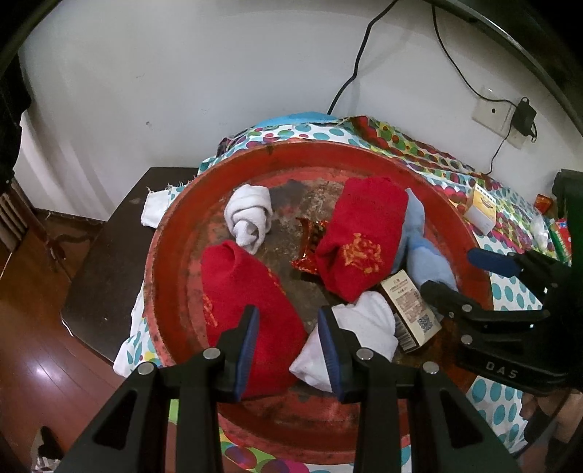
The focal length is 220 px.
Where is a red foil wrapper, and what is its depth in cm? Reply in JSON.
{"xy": [314, 229], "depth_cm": 19.7}
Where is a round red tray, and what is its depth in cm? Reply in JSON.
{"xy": [302, 424], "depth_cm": 12.5}
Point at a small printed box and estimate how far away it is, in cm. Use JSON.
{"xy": [418, 324], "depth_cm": 14.1}
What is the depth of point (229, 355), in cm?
7.7
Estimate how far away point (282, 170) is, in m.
0.276
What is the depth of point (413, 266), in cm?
16.7
